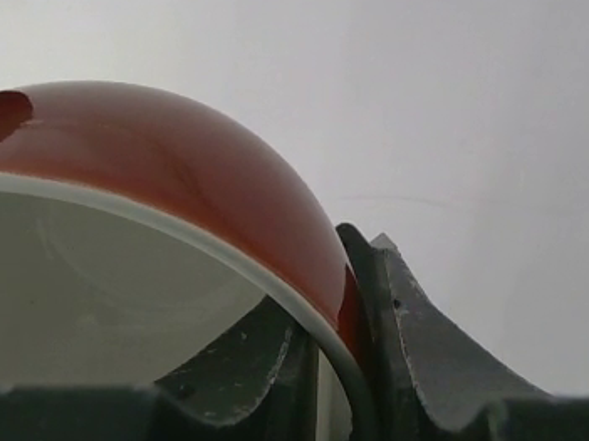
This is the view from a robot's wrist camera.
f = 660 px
From the lens, the surface at (338,15) is about 663mm away.
The surface at (195,136) has a depth from the camera of 114mm.
From the viewpoint of this photo, the surface at (408,384) is 75mm away.
The camera is separated from the surface at (66,138) by 101mm.
In this image, the depth of the surface at (180,32) is roughly 750mm.
Seen from the camera, the surface at (294,279) lies at a depth of 101mm.
